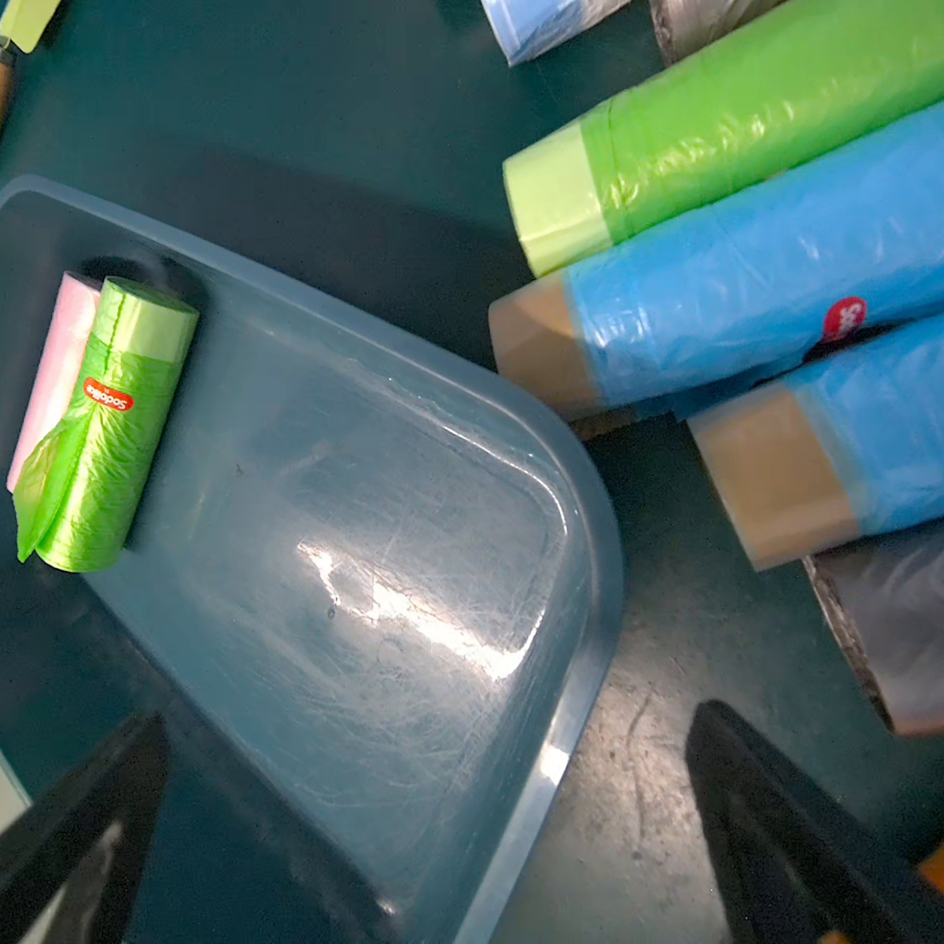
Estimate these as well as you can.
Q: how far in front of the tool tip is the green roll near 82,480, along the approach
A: Approximately 17.8 centimeters.
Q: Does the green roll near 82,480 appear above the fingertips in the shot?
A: Yes.
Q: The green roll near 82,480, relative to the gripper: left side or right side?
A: Left.
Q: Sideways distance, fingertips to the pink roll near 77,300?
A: Left by 18.6 centimeters.
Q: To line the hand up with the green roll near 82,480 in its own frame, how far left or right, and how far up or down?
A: Left by 17.4 centimeters, then down by 4.8 centimeters.
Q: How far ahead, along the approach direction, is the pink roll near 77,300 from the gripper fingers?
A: Approximately 23.1 centimeters.
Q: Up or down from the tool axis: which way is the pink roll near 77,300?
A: Up.
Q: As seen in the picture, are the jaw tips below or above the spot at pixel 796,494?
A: Below.
